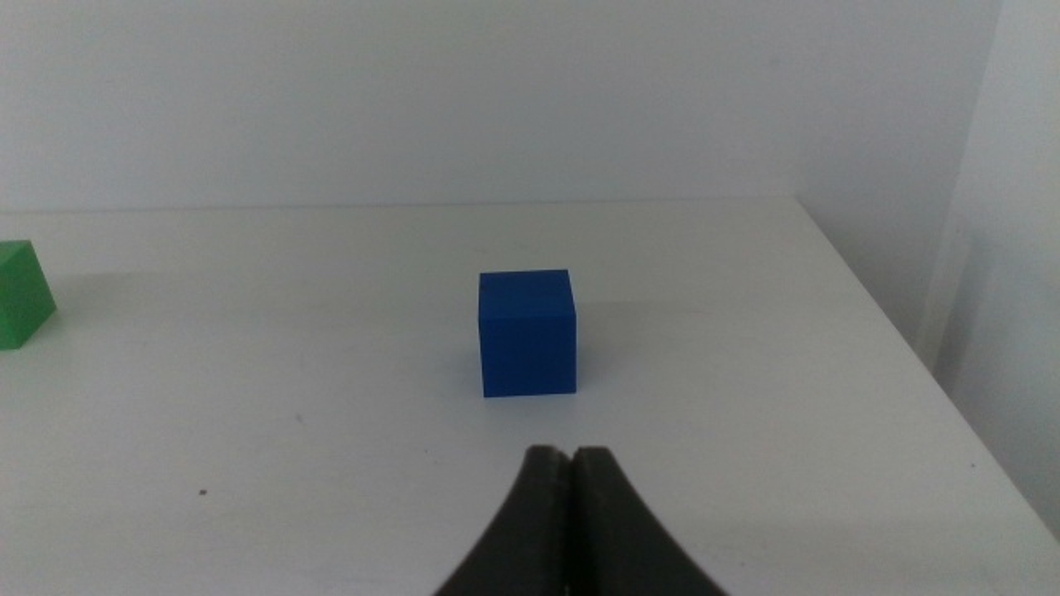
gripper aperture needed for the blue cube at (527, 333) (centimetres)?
4.9 centimetres.
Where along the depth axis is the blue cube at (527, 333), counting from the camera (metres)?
0.383 metres.
